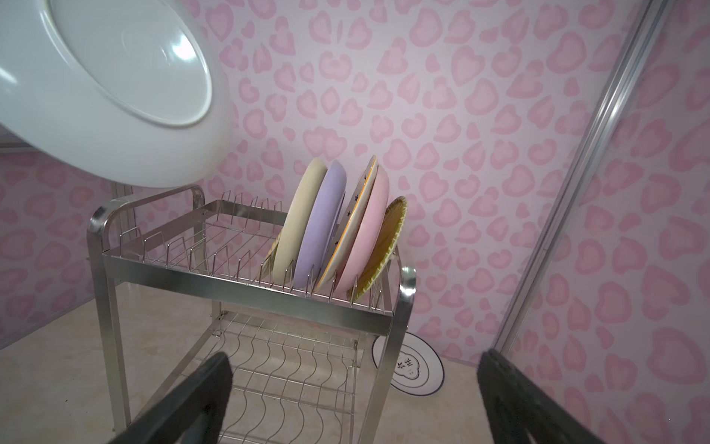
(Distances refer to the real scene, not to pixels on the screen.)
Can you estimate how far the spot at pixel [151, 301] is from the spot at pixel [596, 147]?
~1191mm
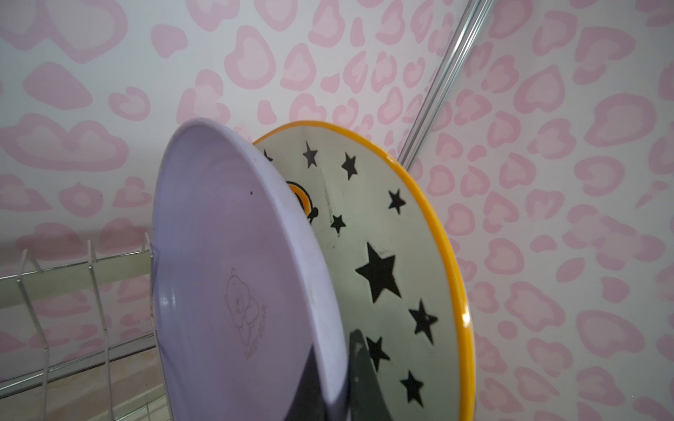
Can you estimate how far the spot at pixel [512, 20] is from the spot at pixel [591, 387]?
~624mm
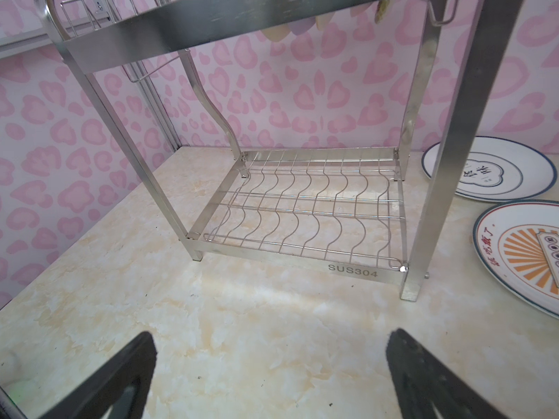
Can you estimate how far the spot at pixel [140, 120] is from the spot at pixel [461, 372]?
~995mm
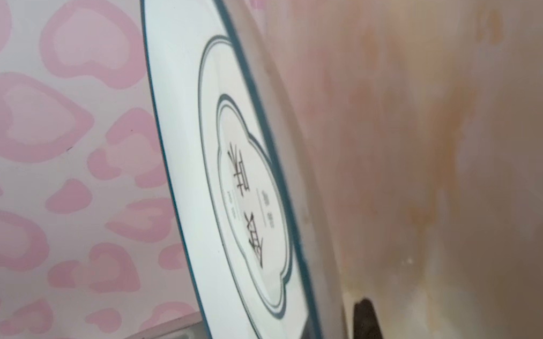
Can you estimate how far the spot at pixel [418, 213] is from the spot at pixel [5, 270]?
~409mm
